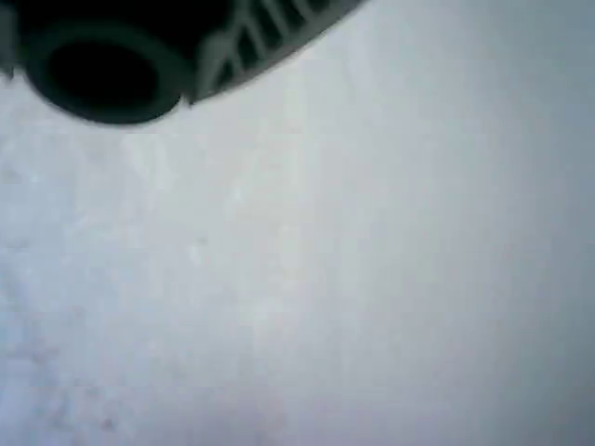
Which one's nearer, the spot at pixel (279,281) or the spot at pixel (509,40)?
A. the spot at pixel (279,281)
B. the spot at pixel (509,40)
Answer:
B
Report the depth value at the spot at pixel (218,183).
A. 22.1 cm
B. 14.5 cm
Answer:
A
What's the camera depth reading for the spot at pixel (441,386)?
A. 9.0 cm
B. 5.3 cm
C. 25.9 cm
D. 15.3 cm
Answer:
C
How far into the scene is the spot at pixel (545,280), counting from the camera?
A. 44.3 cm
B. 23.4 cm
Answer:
B
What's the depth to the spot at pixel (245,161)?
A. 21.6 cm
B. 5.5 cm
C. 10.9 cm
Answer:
A
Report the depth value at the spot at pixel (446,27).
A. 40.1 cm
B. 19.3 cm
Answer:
B
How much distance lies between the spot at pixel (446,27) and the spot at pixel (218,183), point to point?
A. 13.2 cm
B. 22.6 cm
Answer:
A
